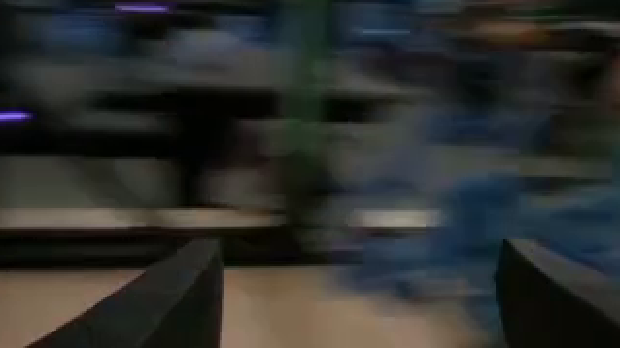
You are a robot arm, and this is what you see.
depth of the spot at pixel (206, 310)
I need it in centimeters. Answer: 9.2 cm
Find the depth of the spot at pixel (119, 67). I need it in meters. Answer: 1.195 m
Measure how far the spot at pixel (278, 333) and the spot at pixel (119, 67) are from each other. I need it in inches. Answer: 29.8 in
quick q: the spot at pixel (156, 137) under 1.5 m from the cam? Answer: yes
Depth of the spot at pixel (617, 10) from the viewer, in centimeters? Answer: 434.3 cm
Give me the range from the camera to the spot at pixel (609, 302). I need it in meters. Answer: 0.081 m
